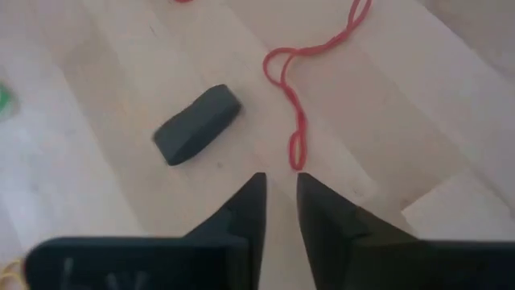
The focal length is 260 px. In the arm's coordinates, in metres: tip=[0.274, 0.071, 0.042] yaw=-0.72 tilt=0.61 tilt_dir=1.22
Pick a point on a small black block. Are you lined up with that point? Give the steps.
Small black block: pixel (199, 123)
Where the gripper would land if lowered straight down: (295, 193)
Error right in the image ≈ -0.057 m
Error up in the image ≈ 0.042 m
Image right, in the arm's axes = (cos(yaw), sin(yaw)) = (cos(-0.72), sin(-0.72)) = (0.752, -0.659)
Image up, in the arm's axes = (-sin(yaw), cos(yaw)) = (0.659, 0.752)
Move = error right × image right + error up × image up = -0.057 × (0.752, -0.659) + 0.042 × (0.659, 0.752) = (-0.015, 0.069) m
New position = tip + move = (0.274, 0.071) + (-0.015, 0.069) = (0.259, 0.140) m
Distance to move = √((-0.015)² + 0.069²) = 0.071 m
Lined up (within 0.02 m)? 0.071 ≥ 0.02, so no
